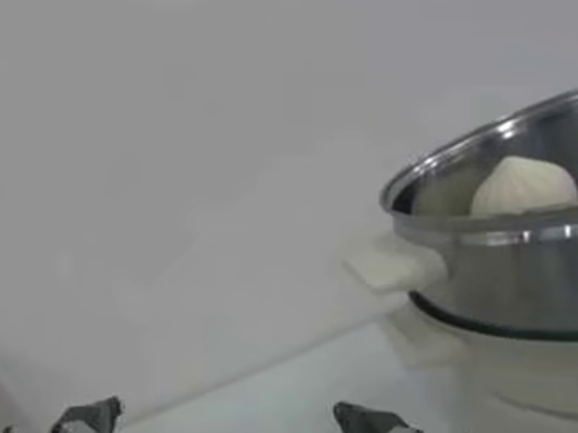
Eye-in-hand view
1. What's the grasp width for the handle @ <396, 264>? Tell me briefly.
Around 0.043 m, I'd say.
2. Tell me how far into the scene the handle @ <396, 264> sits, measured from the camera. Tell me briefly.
Somewhere near 0.362 m.
